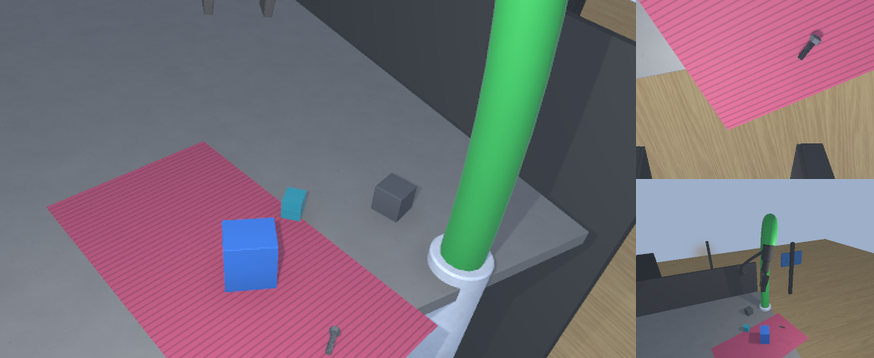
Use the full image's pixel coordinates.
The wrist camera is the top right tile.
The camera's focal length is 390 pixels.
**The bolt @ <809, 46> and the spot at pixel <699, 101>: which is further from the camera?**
the spot at pixel <699, 101>

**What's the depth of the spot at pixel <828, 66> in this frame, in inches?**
20.1 in

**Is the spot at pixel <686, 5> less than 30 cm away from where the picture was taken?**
no

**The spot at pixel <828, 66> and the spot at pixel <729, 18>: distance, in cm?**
14.2 cm

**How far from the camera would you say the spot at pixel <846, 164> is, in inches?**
69.4 in

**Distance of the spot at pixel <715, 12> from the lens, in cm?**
46.6 cm

